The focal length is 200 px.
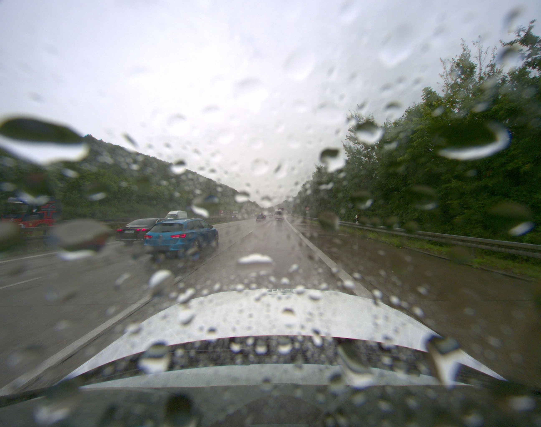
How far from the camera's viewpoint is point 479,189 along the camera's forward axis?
32.7 feet

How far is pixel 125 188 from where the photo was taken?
50.9 m

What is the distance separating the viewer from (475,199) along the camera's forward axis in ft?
32.4

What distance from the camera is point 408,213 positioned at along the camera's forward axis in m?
14.5

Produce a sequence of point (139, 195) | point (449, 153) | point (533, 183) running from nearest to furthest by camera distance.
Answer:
1. point (533, 183)
2. point (449, 153)
3. point (139, 195)

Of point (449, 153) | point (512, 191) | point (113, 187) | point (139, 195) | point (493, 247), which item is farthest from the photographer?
point (139, 195)

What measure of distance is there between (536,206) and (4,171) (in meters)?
52.6

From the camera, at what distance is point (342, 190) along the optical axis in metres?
29.4

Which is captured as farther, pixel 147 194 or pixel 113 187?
pixel 147 194

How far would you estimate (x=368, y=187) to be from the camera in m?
21.9

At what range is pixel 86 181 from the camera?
4000 centimetres

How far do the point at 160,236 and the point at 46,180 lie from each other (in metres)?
44.7

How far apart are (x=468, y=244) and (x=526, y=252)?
1.45 m

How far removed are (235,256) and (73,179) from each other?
159 ft

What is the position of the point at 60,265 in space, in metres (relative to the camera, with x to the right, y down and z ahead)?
(-6.63, 1.64, 6.28)

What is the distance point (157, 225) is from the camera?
6.09 metres

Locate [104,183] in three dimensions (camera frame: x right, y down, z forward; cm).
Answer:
(-3643, -601, 4346)

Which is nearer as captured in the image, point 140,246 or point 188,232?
point 140,246

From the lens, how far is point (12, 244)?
8559 mm

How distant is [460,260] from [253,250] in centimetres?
668

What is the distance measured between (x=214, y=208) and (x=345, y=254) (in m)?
40.5

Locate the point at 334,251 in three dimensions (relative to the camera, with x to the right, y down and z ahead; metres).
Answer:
(2.28, 1.47, 7.62)

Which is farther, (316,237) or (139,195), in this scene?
(139,195)
